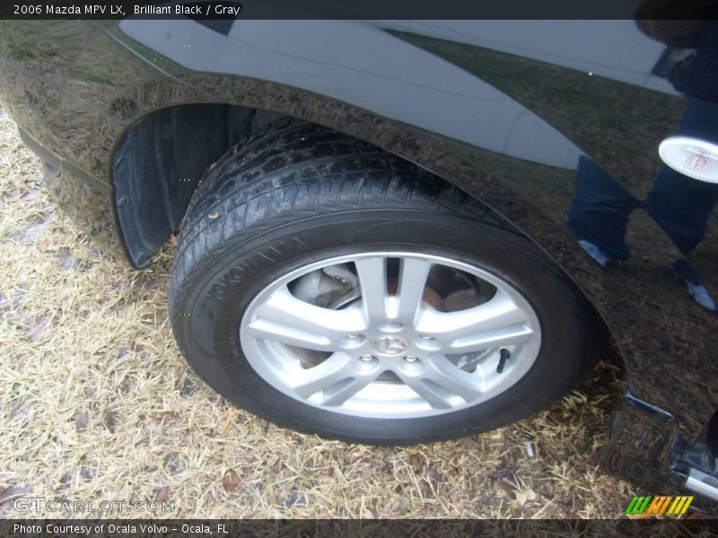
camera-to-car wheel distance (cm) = 144
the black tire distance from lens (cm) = 134
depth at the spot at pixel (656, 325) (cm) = 131
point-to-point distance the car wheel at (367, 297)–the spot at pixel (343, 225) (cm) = 14
